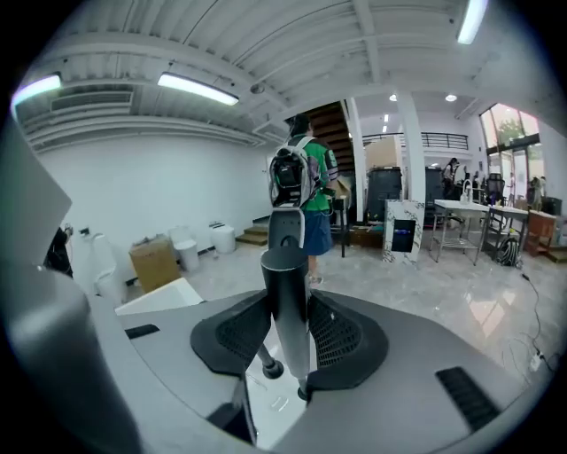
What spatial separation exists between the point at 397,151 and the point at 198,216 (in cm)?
464.0

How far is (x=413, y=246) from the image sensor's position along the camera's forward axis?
1.338 metres

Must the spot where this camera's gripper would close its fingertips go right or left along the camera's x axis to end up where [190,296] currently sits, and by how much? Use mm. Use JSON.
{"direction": "left", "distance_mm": 490}

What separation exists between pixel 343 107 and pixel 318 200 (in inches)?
107.92

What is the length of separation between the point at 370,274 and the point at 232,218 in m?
3.140

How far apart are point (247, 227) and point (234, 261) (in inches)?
63.30

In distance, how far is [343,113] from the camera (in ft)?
7.354

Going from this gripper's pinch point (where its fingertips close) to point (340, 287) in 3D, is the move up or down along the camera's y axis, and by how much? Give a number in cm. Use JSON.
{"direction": "down", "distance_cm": 61.1}

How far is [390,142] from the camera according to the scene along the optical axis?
94.56 inches

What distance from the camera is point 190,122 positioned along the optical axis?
1.722 metres

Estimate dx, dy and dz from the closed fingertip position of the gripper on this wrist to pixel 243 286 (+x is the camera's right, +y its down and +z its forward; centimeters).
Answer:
(-55.8, 70.1, 141.2)

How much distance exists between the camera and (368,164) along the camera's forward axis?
10.387 feet

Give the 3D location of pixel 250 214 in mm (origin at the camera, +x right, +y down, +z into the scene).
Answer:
(-1116, -331, 3756)

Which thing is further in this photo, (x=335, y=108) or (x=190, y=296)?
(x=335, y=108)

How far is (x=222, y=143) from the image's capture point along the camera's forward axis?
2.816 m

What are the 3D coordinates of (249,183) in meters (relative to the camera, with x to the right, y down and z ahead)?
(-1.133, -1.215, 3.643)

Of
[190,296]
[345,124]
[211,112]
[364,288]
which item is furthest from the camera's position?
[345,124]

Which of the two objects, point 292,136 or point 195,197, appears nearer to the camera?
point 292,136

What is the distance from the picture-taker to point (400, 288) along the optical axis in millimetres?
1076

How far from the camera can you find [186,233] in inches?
84.34

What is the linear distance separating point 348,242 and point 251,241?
2.018 metres

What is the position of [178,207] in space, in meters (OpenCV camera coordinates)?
(-2.146, -0.344, 2.159)

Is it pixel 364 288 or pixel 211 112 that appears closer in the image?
pixel 364 288

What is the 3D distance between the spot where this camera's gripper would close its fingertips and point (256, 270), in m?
1.912

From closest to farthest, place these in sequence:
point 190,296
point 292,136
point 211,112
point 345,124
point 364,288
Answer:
1. point 190,296
2. point 292,136
3. point 364,288
4. point 211,112
5. point 345,124

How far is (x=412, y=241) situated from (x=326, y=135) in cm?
297.0

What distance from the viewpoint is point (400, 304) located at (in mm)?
899
